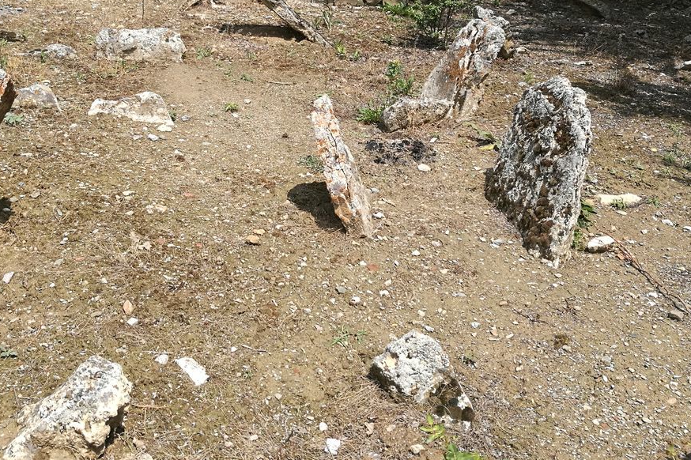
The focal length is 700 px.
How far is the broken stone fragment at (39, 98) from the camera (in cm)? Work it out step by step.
Endpoints: (13, 105), (60, 107)
Physical size ~ 39.4 cm
Size in pixels = sqrt((60 - 13)**2 + (107 - 105)**2) = 47 px
Depth = focal length * physical size / size in pixels = 700 * 39.4 / 47 = 586.8 cm
